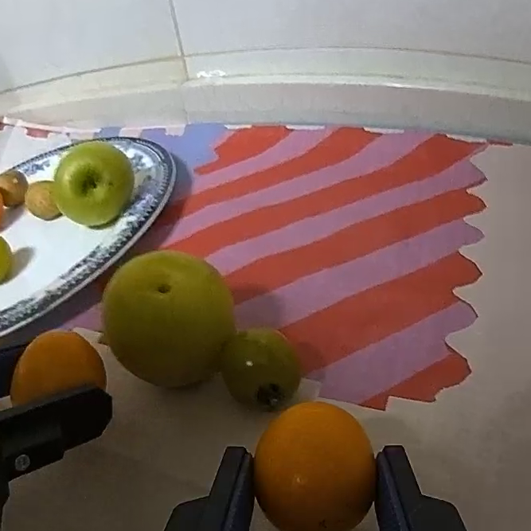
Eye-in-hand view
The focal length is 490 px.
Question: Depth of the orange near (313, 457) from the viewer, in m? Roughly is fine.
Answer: Estimated at 0.11 meters.

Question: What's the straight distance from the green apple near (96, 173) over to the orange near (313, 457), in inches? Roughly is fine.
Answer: Best guess: 8 inches.

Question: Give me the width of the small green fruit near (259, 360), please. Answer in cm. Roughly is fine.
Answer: About 3 centimeters, judging by the image.

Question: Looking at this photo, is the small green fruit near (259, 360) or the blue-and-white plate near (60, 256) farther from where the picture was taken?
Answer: The blue-and-white plate is farther.

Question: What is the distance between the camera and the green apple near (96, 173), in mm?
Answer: About 242 millimeters from the camera.

